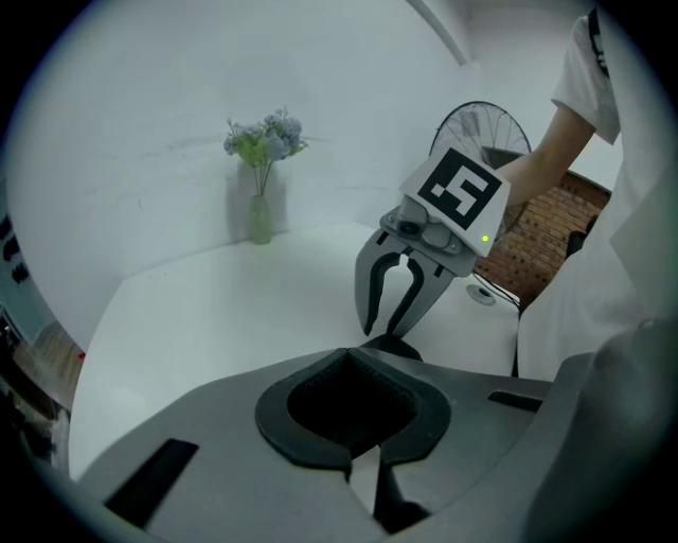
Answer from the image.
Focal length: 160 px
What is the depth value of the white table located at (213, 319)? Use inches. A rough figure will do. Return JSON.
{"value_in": 8}
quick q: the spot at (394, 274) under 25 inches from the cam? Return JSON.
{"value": true}
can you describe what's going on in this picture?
a wide-angle view looks over a gripper's dark-lined jaws toward a white table against a pale wall. a second grey gripper with a black and white square marker is in front of a person in a white top, whose arm reaches toward it. there's also a vase of flowers on the table, and a wheel and some brickwork in the background.
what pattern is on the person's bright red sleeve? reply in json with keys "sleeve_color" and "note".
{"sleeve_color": "white", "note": "the sleeve isn't red, it's white and looks mostly plain"}
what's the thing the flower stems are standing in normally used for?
it's a vase, normally used to hold and display flowers.
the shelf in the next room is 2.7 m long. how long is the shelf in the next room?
2.7 m long
